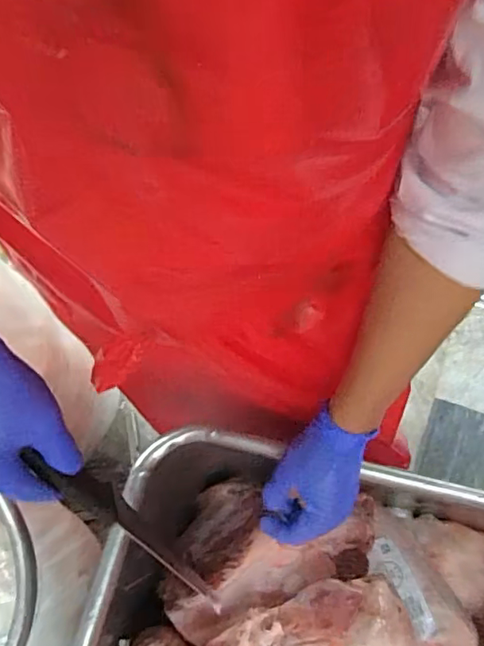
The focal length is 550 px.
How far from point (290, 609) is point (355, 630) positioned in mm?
76

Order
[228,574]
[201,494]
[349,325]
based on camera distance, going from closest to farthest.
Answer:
[349,325], [228,574], [201,494]

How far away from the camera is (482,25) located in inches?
9.09

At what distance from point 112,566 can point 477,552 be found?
62.7 cm

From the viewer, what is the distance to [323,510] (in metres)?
0.488

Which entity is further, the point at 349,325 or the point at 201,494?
the point at 201,494

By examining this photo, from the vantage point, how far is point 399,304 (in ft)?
1.397

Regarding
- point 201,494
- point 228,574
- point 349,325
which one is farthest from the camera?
point 201,494

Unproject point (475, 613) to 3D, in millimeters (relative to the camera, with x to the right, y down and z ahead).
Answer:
(371, 461, 815)

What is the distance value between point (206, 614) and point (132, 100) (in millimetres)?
592

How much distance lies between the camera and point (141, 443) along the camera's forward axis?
1284mm

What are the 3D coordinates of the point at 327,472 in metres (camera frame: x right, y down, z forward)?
(0.078, 0.135, 0.482)

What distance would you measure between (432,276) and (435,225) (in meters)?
0.045

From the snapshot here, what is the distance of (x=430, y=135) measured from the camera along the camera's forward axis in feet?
1.098

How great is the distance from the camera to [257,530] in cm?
66.2

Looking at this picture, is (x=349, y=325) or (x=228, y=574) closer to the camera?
(x=349, y=325)

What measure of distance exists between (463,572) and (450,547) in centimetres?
4.2

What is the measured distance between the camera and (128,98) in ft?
0.647

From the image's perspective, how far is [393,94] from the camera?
0.223 metres

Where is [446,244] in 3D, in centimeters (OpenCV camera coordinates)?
(14.2, -5.3, 37.5)

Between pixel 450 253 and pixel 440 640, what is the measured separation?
2.144 feet

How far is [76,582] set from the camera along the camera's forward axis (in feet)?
2.224
